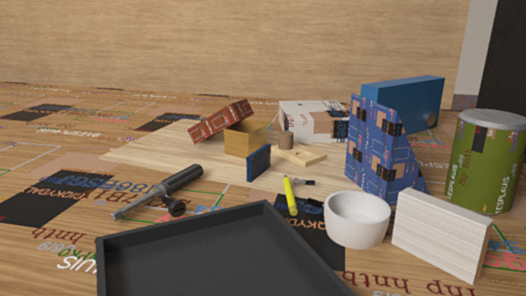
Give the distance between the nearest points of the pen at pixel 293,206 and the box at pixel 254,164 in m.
0.03 meters
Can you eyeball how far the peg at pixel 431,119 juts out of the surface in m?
0.01 meters
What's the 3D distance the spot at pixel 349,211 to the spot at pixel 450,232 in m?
0.11 meters
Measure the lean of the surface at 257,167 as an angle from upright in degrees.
0°
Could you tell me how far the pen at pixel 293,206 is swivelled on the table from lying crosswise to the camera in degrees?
88°
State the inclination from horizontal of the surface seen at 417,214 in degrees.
90°
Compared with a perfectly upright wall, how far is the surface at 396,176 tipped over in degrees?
0°
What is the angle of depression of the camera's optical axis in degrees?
21°
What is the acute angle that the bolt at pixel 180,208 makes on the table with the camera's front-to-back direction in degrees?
39°
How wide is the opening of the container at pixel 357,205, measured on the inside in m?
0.06 meters
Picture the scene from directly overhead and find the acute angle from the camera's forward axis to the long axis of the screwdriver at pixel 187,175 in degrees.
30°
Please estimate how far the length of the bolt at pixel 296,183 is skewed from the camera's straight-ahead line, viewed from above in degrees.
88°
